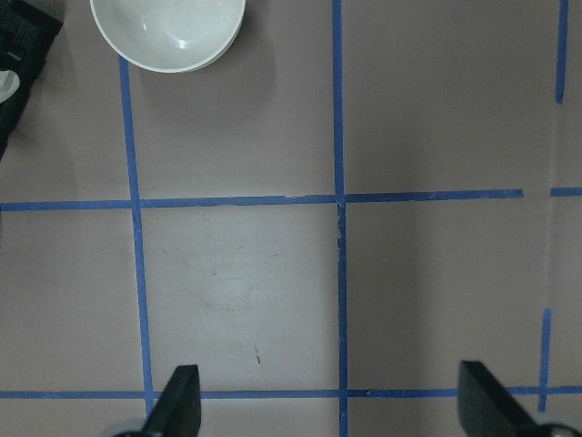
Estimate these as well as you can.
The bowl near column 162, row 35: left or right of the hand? Confirmed: left.
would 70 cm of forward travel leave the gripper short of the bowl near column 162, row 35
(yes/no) no
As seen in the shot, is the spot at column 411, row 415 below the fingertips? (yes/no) Yes.
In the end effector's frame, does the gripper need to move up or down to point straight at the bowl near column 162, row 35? The gripper should go up.
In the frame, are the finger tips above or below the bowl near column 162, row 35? The finger tips appear below the bowl near column 162, row 35 in the frame.
